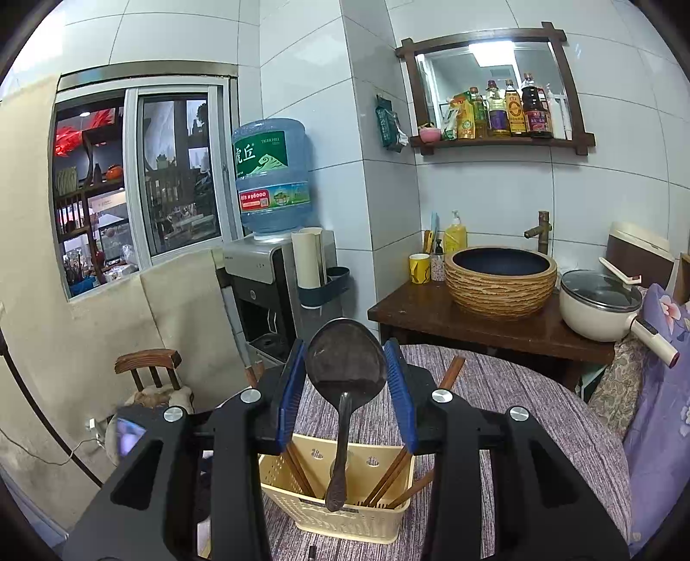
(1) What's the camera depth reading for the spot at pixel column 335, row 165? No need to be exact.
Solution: 0.83 m
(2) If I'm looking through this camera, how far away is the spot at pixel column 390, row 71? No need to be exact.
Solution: 0.83 m
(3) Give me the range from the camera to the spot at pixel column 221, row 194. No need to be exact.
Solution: 0.94 m
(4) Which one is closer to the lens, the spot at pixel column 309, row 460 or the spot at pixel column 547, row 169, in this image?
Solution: the spot at pixel column 309, row 460
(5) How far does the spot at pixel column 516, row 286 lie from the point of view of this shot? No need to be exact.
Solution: 0.58 m
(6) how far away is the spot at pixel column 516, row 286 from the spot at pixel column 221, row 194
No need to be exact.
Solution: 1.06 m
